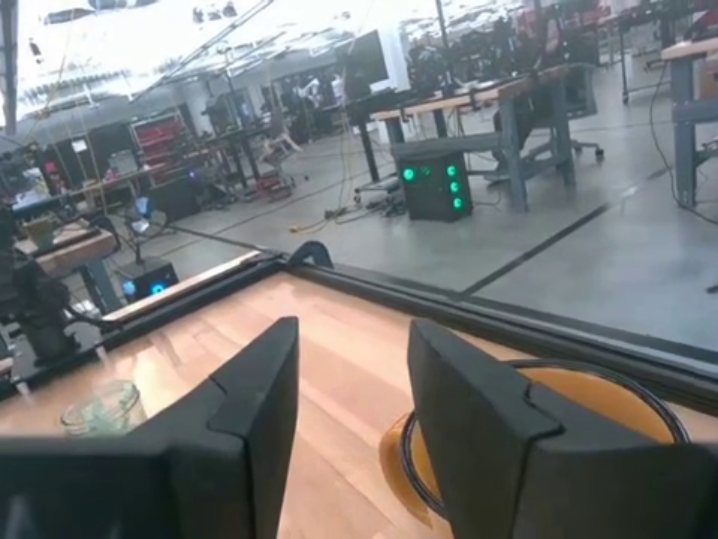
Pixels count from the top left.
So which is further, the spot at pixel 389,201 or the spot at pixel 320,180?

spot at pixel 320,180

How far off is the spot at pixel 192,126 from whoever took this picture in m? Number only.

4.54

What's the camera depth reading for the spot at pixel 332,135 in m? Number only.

5.03

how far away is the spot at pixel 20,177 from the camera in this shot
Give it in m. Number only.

3.45

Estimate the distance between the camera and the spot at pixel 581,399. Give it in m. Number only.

0.24

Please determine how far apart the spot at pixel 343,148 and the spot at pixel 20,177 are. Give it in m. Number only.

2.94

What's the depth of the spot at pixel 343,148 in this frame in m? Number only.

4.97

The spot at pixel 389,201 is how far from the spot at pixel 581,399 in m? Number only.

3.98

